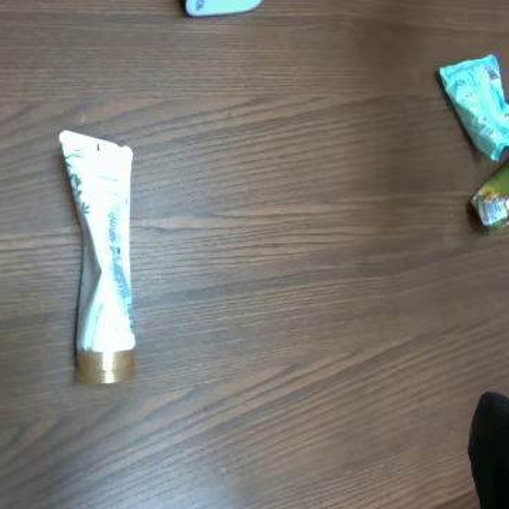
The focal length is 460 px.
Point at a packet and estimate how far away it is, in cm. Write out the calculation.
Location: (496, 126)
Endpoints: (464, 62), (508, 146)
Span in pixels = √((508 − 464)² + (146 − 62)²) = 95 px
Physical span ≈ 11.4 cm
Distance = focal length × physical span / span in pixels = 460 × 11.4 / 95 = 55.2 cm
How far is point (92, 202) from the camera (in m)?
0.378
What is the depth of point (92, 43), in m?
0.447
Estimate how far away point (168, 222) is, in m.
0.447
